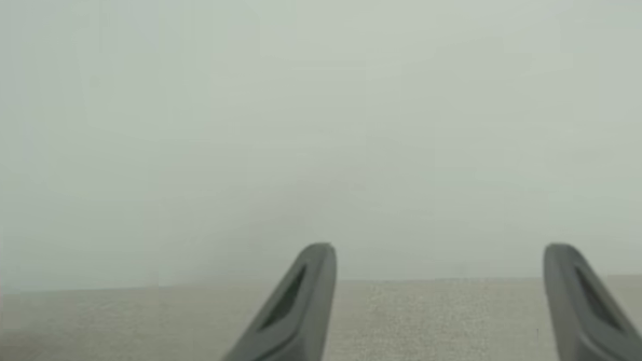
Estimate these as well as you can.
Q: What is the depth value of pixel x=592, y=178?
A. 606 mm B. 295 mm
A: A.
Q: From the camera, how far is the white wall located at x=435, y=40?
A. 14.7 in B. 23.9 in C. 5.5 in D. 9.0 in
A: B.
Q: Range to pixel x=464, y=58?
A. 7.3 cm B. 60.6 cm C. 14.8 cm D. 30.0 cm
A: B.
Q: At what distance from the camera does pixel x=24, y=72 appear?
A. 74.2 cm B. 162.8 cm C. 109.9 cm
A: A.
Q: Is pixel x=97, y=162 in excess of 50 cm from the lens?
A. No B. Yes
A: B.
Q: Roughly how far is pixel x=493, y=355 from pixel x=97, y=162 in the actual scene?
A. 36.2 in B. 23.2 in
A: B.
